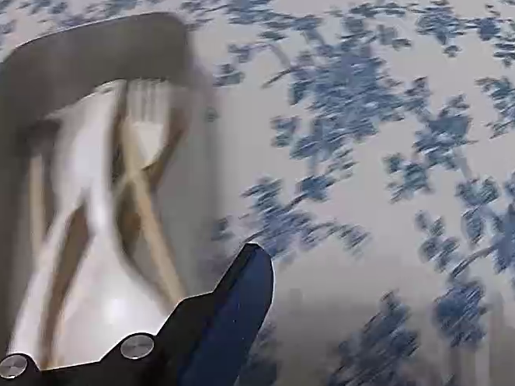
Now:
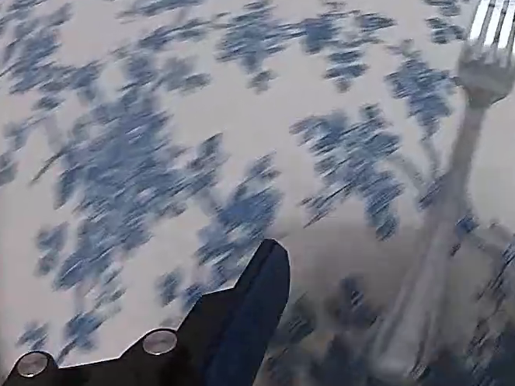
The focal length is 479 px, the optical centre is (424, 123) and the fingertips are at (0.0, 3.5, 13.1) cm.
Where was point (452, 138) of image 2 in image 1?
out of view
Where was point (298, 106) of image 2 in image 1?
[480, 69]
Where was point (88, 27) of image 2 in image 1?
out of view
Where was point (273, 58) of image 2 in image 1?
[458, 38]
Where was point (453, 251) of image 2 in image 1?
out of view
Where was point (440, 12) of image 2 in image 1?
out of view
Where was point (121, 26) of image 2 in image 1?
out of view
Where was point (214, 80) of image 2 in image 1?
[416, 44]
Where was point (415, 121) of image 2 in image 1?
out of view
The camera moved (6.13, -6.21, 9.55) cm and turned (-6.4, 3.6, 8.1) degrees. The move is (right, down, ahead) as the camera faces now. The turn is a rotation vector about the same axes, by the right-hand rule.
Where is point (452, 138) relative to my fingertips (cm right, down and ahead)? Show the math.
Same point in image 1: out of view, so can't triangulate
Estimated depth ≈ 19.5 cm
Right of the camera = (x - centre x) · depth / focal length = (452 - 424) · 19.5 / 479 = 1.1 cm
Down from the camera = (y - centre y) · depth / focal length = (138 - 123) · 19.5 / 479 = 0.6 cm
From the fingertips = (right, down, depth) - fingertips = (1.1, 0.6, 19.5) - (0.0, 3.5, 13.1) = (1.1, -2.9, 6.4) cm
Is that point where the fingertips would close? no
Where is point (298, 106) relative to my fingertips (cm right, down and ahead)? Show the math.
Same point in image 1: (480, 69)
Lens distortion: small
Corrected for the turn = (480, 69) rotated by (6.4, -3.6, -8.1) degrees = (438, 9)
Parallax in x = 438 - 298 = 140 px
Pixels from centre = 438 - 424 = 14 px
Depth = (focal length · move right - pixels from centre · move ahead) / parallax = (479 · 6.13 - 14 · 9.55) / 140 = (2936.27 - 133.7) / 140 = 2802.57 / 140 = 20.0 cm
Right of the camera = (x - centre x) · depth / focal length = (298 - 424) · 20.0 / 479 = -5.3 cm
Down from the camera = (y - centre y) · depth / focal length = (106 - 123) · 20.0 / 479 = -0.7 cm
From the fingertips = (right, down, depth) - fingertips = (-5.3, -0.7, 20.0) - (0.0, 3.5, 13.1) = (-5.3, -4.2, 6.9) cm
Is that point where the fingertips would close? no
